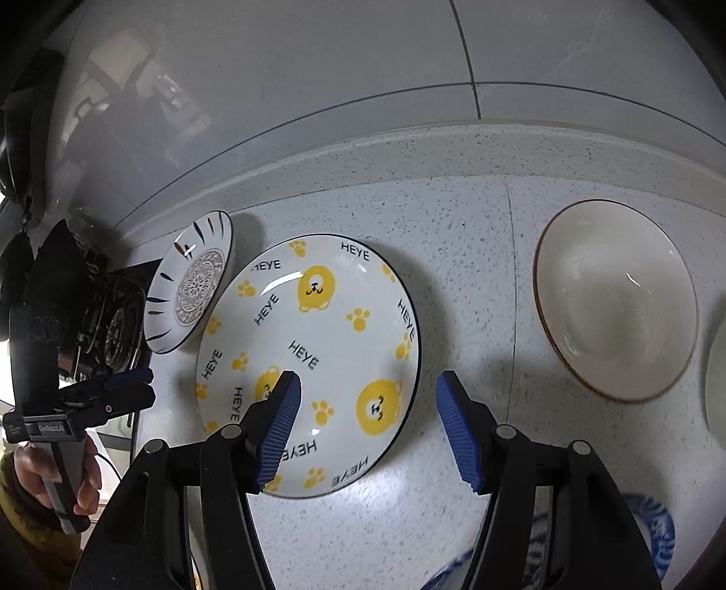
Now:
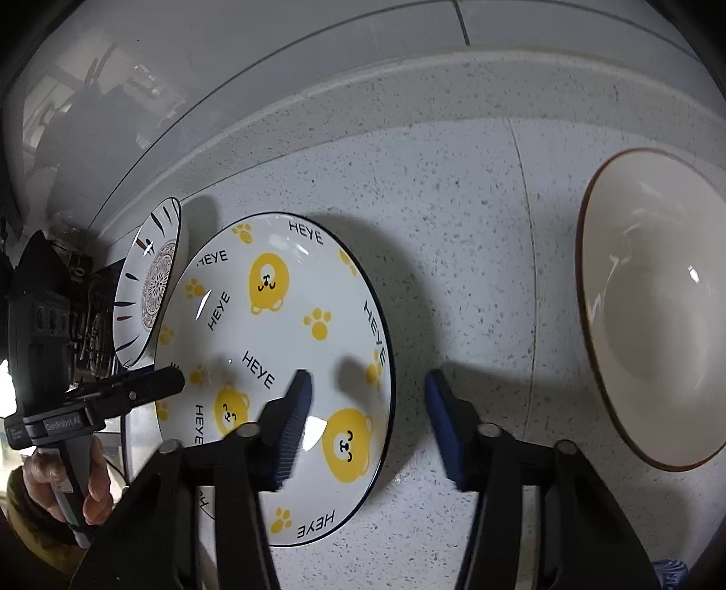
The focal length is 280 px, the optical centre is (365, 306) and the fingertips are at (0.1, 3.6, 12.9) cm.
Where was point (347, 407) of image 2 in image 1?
[379, 378]
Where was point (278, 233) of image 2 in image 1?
[330, 250]
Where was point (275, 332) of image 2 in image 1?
[320, 326]
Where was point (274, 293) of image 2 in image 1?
[321, 297]
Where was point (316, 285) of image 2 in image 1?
[358, 291]
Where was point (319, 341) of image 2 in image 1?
[358, 331]
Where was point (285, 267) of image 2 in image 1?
[332, 277]
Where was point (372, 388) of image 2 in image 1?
[402, 360]
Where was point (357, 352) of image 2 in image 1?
[390, 338]
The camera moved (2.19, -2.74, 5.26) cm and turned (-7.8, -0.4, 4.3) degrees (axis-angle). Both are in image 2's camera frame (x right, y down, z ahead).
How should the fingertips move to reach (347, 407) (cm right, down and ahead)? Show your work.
Match in image 1: (379, 378)
Lens distortion: small
Corrected for the turn = (379, 378) rotated by (7.8, 0.4, -4.3) degrees = (384, 337)
Disparity in y = 337 - 407 = -70 px
Pixels from centre = 337 - 306 = 31 px
Depth = (focal length * move down - pixels from centre * move ahead) / disparity = (280 * (-2.74) - 31 * 5.26) / (-70) = (-767.2 - 163.06) / (-70) = -930.26 / (-70) = 13.3 cm
Right of the camera ≈ -0.9 cm
Down from the camera ≈ 5.0 cm
From the fingertips = (right, down, depth) - fingertips = (-0.9, 5.0, 13.3) - (0.1, 3.6, 12.9) = (-1.0, 1.4, 0.4) cm
Between the fingers? maybe
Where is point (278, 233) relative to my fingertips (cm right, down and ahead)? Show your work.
Match in image 1: (330, 250)
Lens distortion: too large to triangulate
Depth by eye ≈ 14.7 cm
Right of the camera ≈ -4.9 cm
Down from the camera ≈ -4.1 cm
From the fingertips = (right, down, depth) - fingertips = (-4.9, -4.1, 14.7) - (0.1, 3.6, 12.9) = (-5.0, -7.7, 1.8) cm
Between the fingers? no
